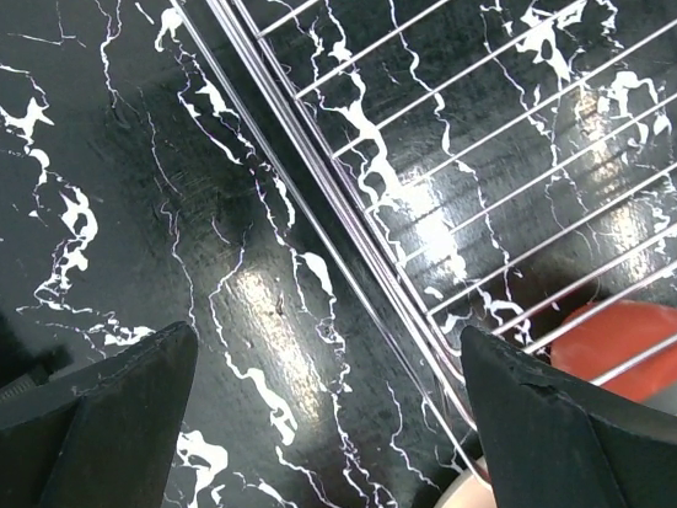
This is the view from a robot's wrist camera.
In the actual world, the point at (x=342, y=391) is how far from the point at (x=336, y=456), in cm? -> 4 cm
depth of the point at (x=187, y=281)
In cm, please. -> 25 cm
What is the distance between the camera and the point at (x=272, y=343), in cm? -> 26 cm
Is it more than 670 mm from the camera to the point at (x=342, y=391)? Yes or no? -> no
